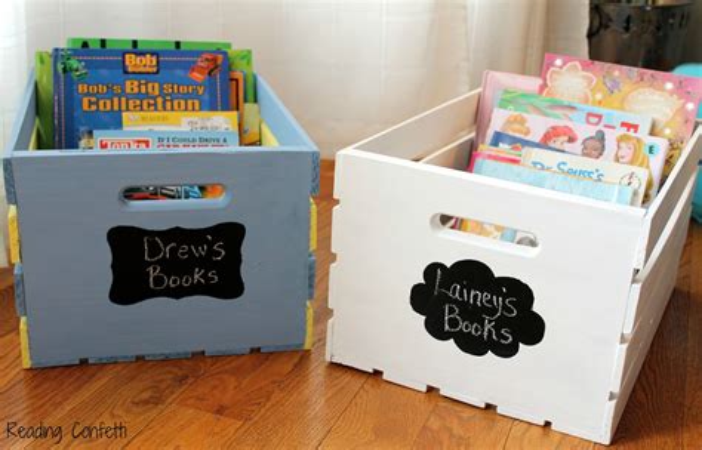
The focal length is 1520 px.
What's the distance to the blue wooden crate at (x=89, y=258) from the camera position? I need it in centimetres. Just the number.

169

Taking depth into account, what's the distance between the yellow book at (x=182, y=120) and the children's book at (x=588, y=142)? I need it in centimetres. Just the number.

50

How far back from the lens is the green book at (x=144, y=43)? I need it in centimetres. Just the number.

193

Based on this photo, what's the distance between the blue wooden crate at (x=89, y=258) and the blue book at (x=132, y=88)? I need it in centimetres. Just the number.

31

